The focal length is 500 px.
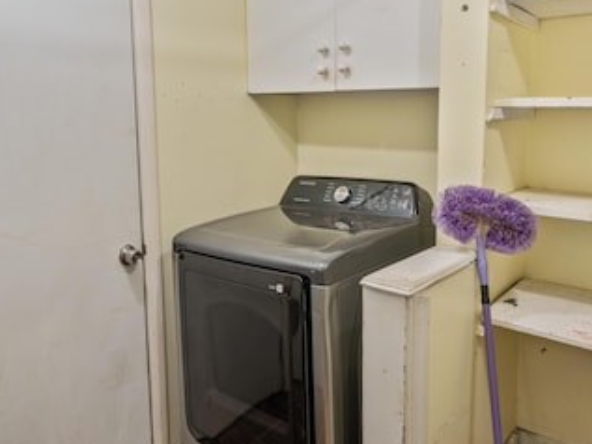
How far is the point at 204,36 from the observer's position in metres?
2.01

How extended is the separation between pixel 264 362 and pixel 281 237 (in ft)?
1.29

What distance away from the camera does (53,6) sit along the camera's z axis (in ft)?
5.16

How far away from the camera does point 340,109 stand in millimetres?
2311

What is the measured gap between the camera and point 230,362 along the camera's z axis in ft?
5.78

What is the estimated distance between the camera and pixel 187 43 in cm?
195

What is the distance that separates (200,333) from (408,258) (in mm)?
775

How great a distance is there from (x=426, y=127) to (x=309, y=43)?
61 centimetres

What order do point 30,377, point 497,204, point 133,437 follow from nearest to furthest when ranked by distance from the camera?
1. point 497,204
2. point 30,377
3. point 133,437

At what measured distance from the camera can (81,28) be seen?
1644mm

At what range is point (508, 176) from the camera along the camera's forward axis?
68.0 inches

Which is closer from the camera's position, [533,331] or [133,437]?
[533,331]

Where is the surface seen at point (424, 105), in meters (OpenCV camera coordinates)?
(0.55, -0.50, 2.04)

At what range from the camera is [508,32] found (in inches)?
61.9

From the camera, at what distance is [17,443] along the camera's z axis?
171 centimetres

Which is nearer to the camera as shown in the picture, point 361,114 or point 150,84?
point 150,84

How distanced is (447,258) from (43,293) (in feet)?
4.29

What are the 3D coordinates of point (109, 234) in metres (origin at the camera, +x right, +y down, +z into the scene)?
(-0.67, 0.03, 1.84)

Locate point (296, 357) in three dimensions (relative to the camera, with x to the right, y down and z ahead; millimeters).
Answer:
(4, 387, 1525)

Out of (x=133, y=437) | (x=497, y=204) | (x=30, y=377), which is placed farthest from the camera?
(x=133, y=437)

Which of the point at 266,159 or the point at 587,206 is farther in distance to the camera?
the point at 266,159

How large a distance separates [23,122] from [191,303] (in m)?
0.81

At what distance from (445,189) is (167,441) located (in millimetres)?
1503
